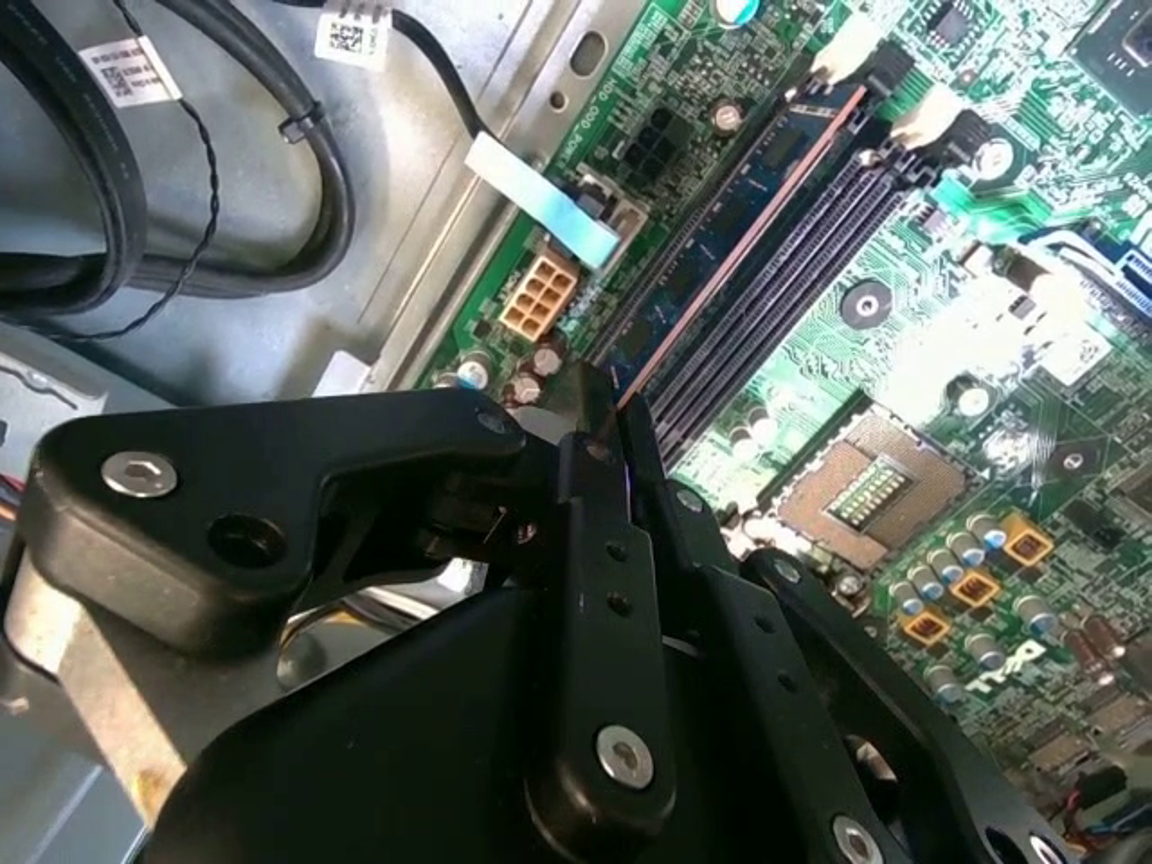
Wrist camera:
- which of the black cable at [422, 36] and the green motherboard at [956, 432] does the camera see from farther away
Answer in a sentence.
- That's the green motherboard.
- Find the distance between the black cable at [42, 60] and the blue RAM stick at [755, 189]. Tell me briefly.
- 140 mm or so.
